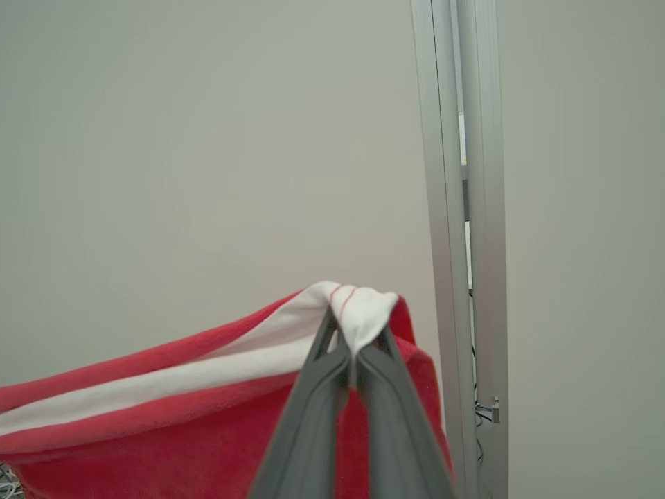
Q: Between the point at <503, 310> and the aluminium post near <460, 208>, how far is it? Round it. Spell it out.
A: Five inches
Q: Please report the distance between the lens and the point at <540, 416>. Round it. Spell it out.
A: Fourteen inches
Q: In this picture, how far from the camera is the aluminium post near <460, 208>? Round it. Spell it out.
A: Fourteen inches
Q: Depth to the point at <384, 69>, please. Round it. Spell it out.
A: Fifteen inches
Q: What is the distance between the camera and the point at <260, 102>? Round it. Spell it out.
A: Seventeen inches
